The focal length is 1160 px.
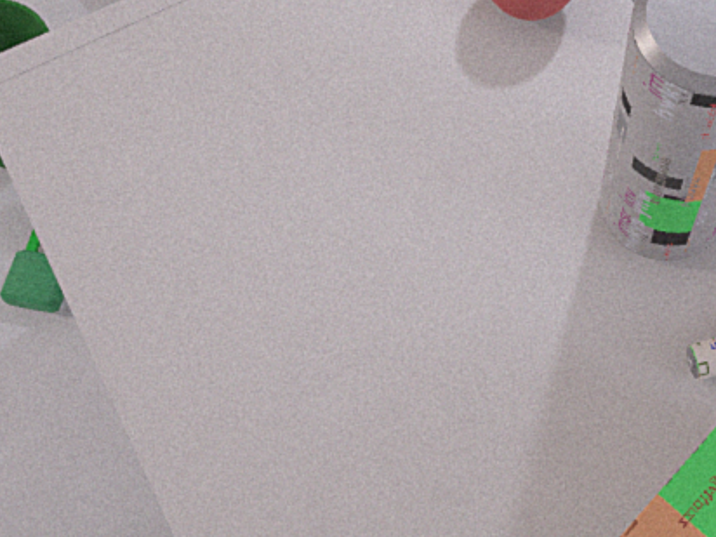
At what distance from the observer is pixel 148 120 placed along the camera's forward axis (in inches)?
20.29

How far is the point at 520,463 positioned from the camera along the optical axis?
437mm

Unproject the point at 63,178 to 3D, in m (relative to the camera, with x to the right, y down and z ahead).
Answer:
(-0.124, -0.039, 0.508)

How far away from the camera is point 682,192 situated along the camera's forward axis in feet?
1.32

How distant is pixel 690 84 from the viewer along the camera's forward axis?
0.34 m

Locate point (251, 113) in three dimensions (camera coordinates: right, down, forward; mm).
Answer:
(-46, -67, 511)

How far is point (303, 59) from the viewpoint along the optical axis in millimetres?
520

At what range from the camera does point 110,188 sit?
1.653ft

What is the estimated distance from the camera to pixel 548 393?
446 mm

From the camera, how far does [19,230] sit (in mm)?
765

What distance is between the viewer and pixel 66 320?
0.74 meters
